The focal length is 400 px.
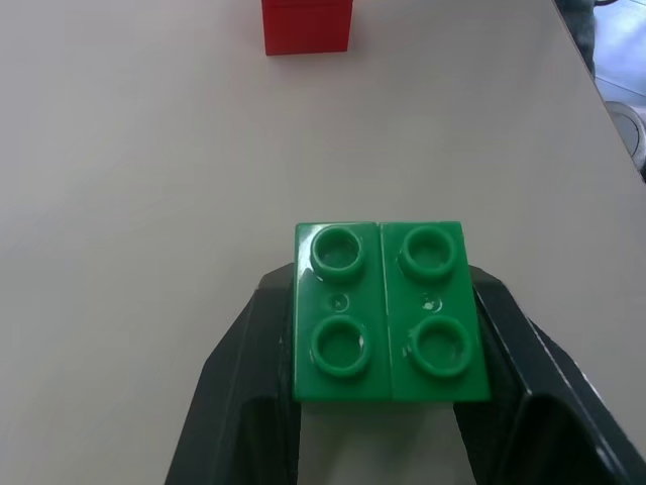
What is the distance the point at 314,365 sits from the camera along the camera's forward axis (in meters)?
0.069

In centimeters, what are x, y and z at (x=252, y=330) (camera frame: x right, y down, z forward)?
(-1.2, 1.5, 6.9)

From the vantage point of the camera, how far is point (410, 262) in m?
0.071

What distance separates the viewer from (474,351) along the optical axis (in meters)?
0.068

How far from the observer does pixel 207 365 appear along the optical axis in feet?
0.211

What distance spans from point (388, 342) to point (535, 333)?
25 millimetres

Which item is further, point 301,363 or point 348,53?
point 348,53

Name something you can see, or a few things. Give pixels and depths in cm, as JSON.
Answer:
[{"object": "studded green cube", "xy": [388, 311], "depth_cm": 7.1}]

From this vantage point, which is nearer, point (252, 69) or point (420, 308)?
point (420, 308)

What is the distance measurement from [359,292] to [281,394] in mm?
23

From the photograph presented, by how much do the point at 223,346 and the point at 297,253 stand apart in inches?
0.86

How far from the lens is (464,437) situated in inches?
3.13

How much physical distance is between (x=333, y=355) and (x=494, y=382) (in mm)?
27

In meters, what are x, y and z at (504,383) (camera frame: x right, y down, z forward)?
(0.029, 0.022, 0.062)

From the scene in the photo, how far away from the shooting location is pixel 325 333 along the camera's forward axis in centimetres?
6.9

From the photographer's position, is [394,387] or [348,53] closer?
[394,387]

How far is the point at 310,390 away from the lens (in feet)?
0.218

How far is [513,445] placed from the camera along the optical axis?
62 mm
